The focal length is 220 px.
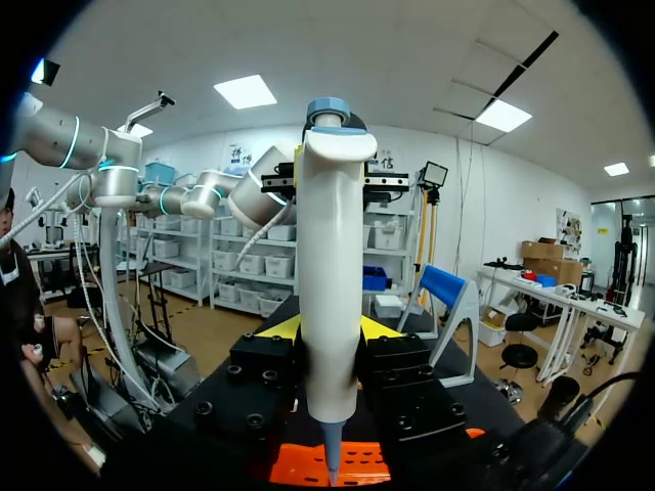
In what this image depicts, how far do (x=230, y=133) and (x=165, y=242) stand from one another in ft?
6.507

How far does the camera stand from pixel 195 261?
275.5 cm

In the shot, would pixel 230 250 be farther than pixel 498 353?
Yes

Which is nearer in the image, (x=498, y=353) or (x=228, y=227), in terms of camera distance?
(x=498, y=353)

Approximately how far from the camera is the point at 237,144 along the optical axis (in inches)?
112.92

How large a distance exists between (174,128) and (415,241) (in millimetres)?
3945

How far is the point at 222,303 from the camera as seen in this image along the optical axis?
2401mm

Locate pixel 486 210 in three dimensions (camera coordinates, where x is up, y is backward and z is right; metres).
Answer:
(0.421, -2.534, 2.249)

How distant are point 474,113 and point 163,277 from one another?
485.7cm

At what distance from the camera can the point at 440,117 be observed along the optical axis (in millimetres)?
2148

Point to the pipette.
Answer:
(330, 205)

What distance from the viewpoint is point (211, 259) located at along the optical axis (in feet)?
7.791

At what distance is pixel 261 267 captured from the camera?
2413mm

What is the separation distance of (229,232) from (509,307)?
3818 millimetres

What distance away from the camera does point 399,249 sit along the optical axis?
247.1 centimetres

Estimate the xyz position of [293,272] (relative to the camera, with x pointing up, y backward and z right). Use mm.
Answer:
(-392, -2490, -454)

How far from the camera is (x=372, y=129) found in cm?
267.3

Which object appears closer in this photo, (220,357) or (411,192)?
(220,357)
